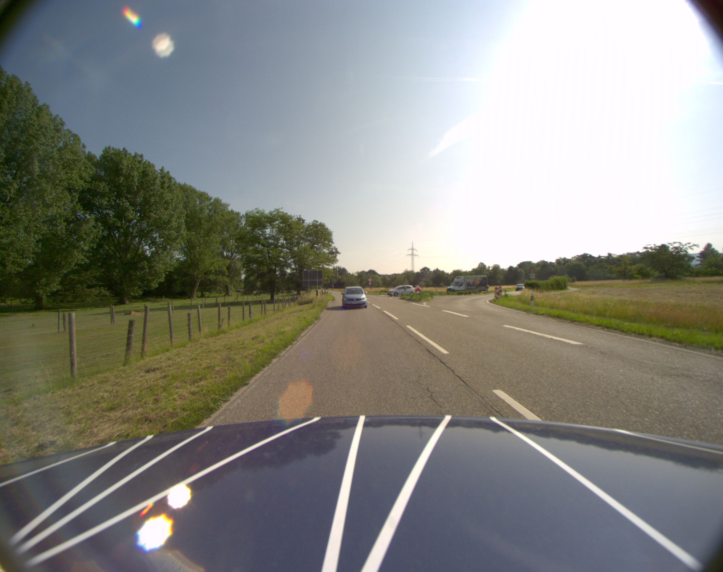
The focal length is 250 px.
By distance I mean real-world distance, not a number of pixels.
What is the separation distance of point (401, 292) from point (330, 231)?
2526 centimetres

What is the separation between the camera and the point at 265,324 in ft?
46.8

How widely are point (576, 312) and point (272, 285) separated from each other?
48144mm

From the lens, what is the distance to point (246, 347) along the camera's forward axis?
736 cm

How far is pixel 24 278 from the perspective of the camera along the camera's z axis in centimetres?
4283

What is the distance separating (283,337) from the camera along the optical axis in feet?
25.7

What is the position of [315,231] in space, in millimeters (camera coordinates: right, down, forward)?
(-9591, -11587, 51593)

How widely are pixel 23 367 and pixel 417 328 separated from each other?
1412cm

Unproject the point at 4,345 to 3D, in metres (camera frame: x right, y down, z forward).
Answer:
(-18.84, 3.00, 13.36)

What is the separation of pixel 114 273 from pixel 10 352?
1980 inches

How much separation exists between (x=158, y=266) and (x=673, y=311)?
7222cm

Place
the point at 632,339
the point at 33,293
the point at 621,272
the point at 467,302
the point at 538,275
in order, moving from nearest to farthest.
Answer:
the point at 632,339 → the point at 467,302 → the point at 538,275 → the point at 33,293 → the point at 621,272

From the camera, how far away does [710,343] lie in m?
5.91

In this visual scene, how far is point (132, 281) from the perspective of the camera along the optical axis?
2106 inches

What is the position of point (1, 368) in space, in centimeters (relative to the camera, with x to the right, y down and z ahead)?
(-1259, 276, 885)

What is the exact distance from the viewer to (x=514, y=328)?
9.04 m

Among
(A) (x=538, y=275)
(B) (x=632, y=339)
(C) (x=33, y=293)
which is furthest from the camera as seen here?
(C) (x=33, y=293)

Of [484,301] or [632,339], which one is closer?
[632,339]

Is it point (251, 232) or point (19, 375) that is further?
point (251, 232)

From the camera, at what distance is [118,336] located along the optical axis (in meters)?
15.1

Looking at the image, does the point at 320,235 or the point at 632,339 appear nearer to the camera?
the point at 632,339

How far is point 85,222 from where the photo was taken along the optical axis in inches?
1615

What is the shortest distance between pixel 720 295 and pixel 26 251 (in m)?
79.0
